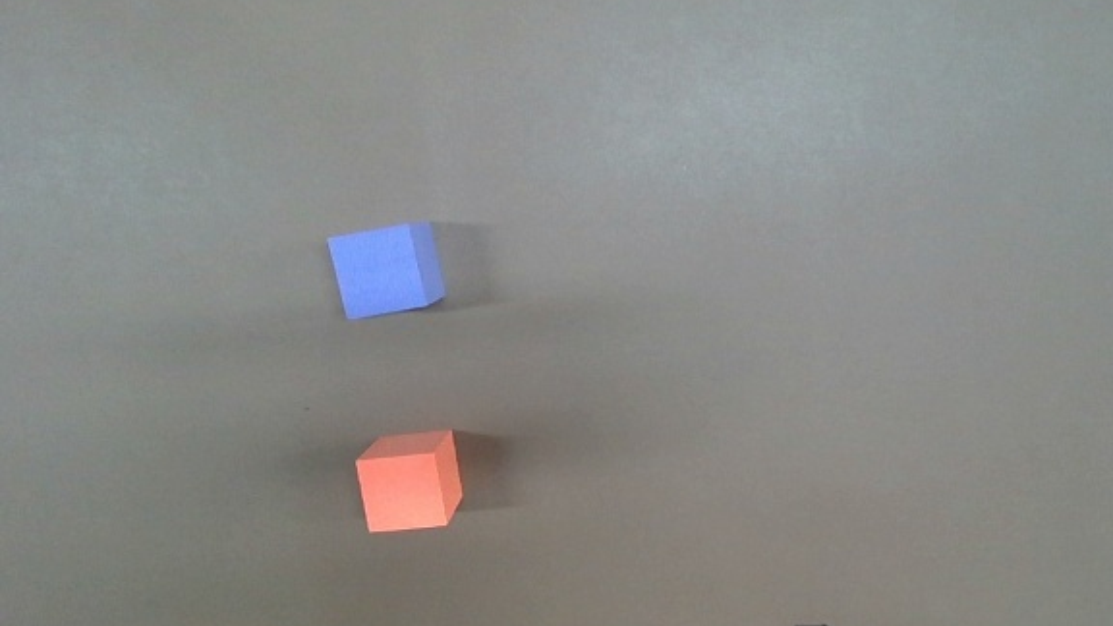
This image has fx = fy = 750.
Question: How wide is the blue block at (389, 273) where the fingers would close on it?
1: 0.155 metres
2: 0.073 metres
3: 0.035 metres
Answer: 2

Question: how wide the orange block at (410, 472) is?
1: 0.019 metres
2: 0.152 metres
3: 0.076 metres
4: 0.038 metres
Answer: 3

Question: What distance is the orange block at (410, 472) from the camera at?
1: 0.577 metres
2: 0.288 metres
Answer: 1

Question: If I'm looking through this camera, how far away is the blue block at (389, 273)?
1: 2.377 metres
2: 0.530 metres
3: 1.122 metres
4: 0.250 metres
Answer: 2

